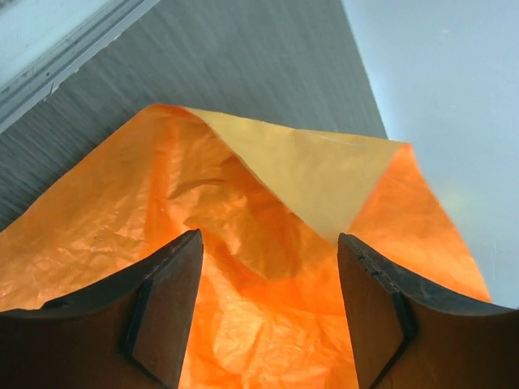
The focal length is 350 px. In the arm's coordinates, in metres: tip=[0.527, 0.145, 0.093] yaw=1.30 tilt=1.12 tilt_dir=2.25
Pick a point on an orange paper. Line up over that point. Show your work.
Orange paper: pixel (178, 176)
Spot straight below the gripper: (184, 226)
Offset right in the picture ~ -0.003 m
Offset up in the picture ~ 0.026 m
Picture right, in the arm's axes = (cos(yaw), sin(yaw)) = (cos(1.30), sin(1.30)) = (0.267, 0.964)
Picture up, in the arm's axes = (-sin(yaw), cos(yaw)) = (-0.964, 0.267)
Move = offset right * picture right + offset up * picture up = -0.003 * (0.267, 0.964) + 0.026 * (-0.964, 0.267) = (-0.026, 0.004) m
New position = tip + move = (0.527, 0.145) + (-0.026, 0.004) = (0.501, 0.149) m
Distance to move = sqrt((-0.026)**2 + 0.004**2) = 0.026 m
Lined up before the move (within 0.02 m)? 0.026 >= 0.02, so no
